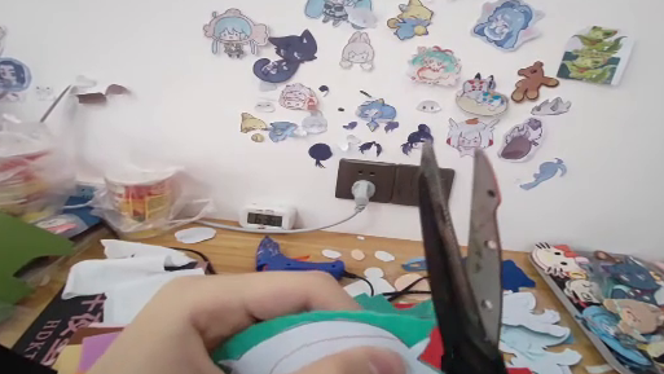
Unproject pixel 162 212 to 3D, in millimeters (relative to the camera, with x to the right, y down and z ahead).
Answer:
(-237, 41, 628)

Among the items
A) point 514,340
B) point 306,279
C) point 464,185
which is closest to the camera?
point 306,279

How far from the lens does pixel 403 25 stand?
48.4 cm

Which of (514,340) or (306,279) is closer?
(306,279)

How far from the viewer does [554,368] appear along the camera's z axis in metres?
0.45

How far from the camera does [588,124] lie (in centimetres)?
53.9

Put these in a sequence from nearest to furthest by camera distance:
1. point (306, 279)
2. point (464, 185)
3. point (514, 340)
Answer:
point (306, 279) → point (514, 340) → point (464, 185)

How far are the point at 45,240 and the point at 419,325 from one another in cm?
53.3

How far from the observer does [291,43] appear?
1.716ft

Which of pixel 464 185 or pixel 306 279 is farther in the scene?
pixel 464 185

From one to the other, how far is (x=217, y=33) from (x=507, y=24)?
39.0cm

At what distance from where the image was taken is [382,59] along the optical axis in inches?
20.46

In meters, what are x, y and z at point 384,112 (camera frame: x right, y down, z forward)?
(0.075, -0.141, 0.566)

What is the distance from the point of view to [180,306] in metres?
0.13

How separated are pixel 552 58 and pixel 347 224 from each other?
44.8cm

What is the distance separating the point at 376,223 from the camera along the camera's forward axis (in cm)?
69.6

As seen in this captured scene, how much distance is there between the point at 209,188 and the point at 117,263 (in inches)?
7.30

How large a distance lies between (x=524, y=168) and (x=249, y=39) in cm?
46.7

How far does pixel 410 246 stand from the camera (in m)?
0.68

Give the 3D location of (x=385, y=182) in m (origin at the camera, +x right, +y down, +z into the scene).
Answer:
(0.083, -0.010, 0.627)

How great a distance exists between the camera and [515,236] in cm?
64.6

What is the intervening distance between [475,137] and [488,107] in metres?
0.06
